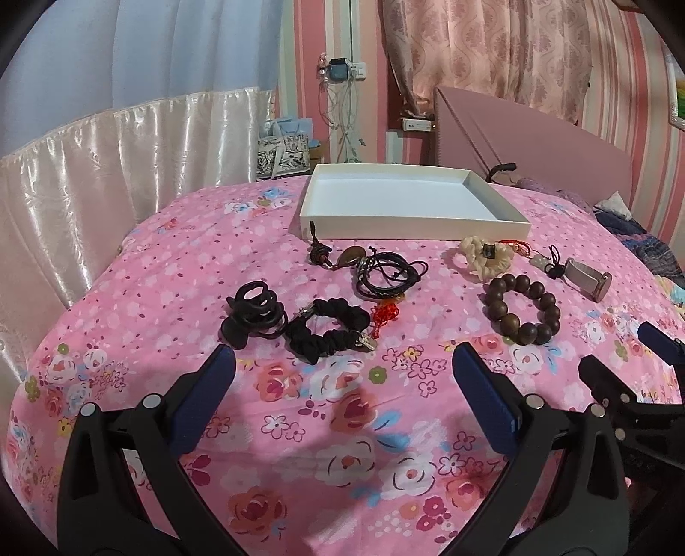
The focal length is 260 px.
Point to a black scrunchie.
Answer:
(326, 329)

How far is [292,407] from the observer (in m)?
0.161

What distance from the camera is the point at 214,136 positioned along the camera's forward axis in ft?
1.943

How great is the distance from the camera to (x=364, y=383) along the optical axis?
0.176m

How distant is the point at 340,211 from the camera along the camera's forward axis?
0.389 metres

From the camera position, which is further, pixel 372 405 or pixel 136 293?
pixel 136 293

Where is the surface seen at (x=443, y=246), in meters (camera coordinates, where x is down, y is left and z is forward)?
(-0.034, -0.129, 0.317)

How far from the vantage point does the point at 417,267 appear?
28.1 centimetres

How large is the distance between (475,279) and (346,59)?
4.007 ft

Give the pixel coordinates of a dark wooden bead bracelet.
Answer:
[519, 310]

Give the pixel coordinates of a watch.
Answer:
(587, 279)

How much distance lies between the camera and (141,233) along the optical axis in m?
0.357

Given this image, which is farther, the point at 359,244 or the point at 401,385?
the point at 359,244

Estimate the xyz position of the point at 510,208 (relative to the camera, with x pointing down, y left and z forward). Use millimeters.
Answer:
(-103, -269, 351)

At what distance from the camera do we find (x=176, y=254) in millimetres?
294

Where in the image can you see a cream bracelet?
(484, 257)

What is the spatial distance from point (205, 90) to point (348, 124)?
0.824 metres

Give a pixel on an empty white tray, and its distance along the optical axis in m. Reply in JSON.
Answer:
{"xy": [410, 222], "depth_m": 0.309}

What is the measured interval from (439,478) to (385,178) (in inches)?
19.52

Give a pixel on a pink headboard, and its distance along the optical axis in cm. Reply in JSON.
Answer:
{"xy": [535, 142], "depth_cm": 103.9}

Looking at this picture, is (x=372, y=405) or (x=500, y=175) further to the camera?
(x=500, y=175)

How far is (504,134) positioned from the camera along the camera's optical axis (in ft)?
3.412

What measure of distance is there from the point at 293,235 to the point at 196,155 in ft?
1.475
